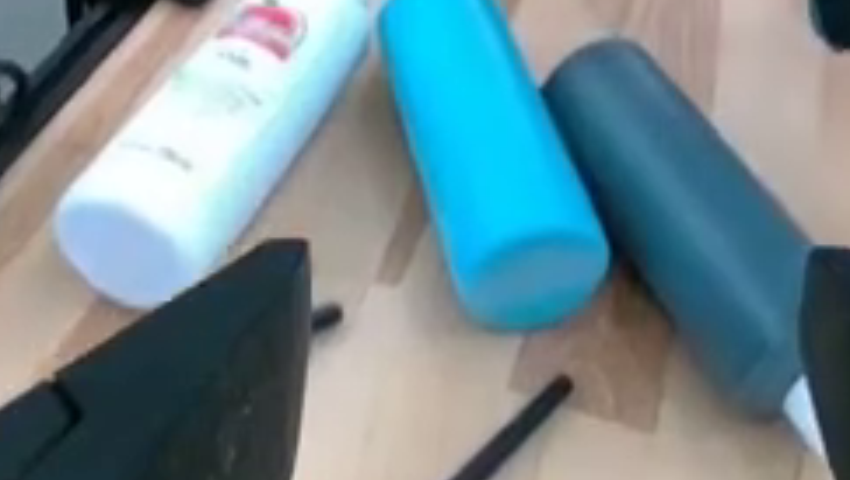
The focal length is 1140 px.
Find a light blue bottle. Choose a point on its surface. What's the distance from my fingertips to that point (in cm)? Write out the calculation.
Where the fingertips would meet: pixel (561, 289), depth ≈ 10.9 cm
Light blue bottle: pixel (508, 208), depth ≈ 34.5 cm
Forward = object depth - fingertip depth = 34.5 - 10.9 = 23.6 cm
Right of the fingertips ≈ 0.7 cm
Down from the fingertips ≈ 1.6 cm
Distance = √(forward² + right² + down²) = √(23.6² + 0.7² + 1.6²) = 23.7 cm
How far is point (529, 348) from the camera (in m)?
0.36
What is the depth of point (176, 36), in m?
0.46
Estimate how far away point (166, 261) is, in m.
0.33
